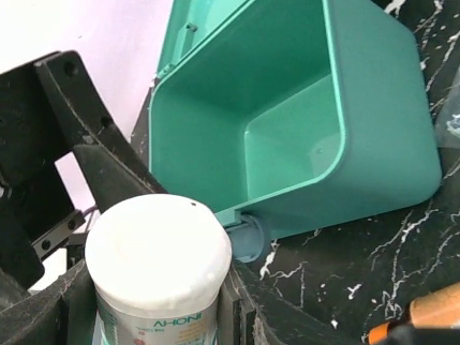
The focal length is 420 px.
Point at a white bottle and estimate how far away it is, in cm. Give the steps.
Position in the image: (158, 248)
Edges: (101, 315), (217, 295)
Size in pixels = √((217 - 101)² + (315 - 295)²) = 118 px
Physical size ≈ 3.6 cm
Depth = focal length · physical size / size in pixels = 420 · 3.6 / 118 = 12.8 cm
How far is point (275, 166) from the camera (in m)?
0.441
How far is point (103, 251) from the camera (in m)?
0.126
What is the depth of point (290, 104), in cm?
43.2
